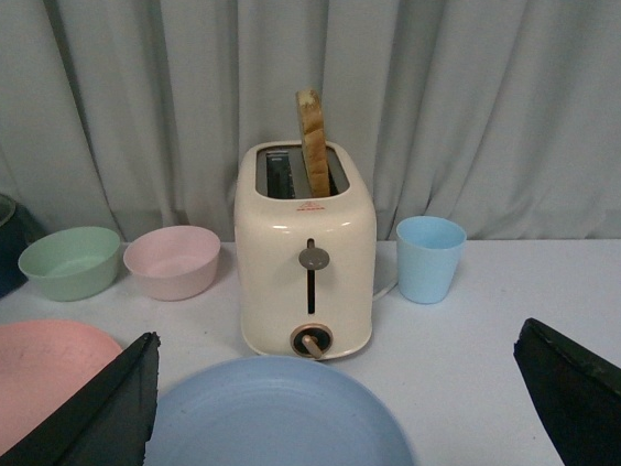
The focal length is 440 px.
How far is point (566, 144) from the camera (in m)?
0.535
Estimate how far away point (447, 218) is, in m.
0.603
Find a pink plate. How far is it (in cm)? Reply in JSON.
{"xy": [1, 379], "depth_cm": 41.3}
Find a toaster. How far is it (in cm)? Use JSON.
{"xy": [304, 248], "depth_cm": 36.0}
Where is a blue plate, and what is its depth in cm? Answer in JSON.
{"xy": [258, 424], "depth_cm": 36.9}
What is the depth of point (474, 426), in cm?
37.0
